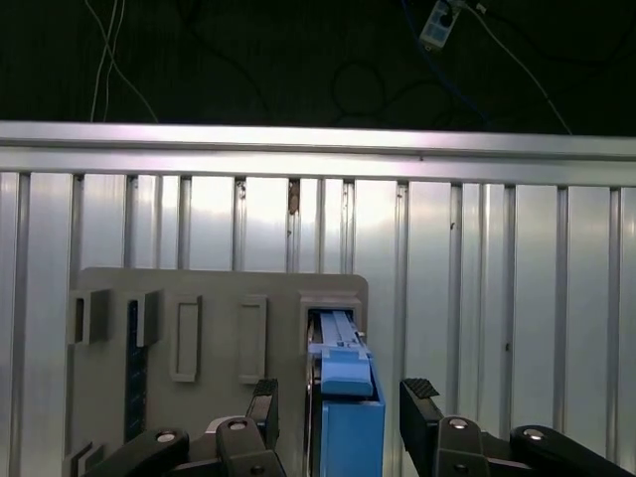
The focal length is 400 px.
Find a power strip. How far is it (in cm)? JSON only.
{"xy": [433, 35], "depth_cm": 111.8}
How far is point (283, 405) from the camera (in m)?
0.276
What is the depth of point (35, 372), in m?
0.286
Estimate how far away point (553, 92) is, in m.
1.134
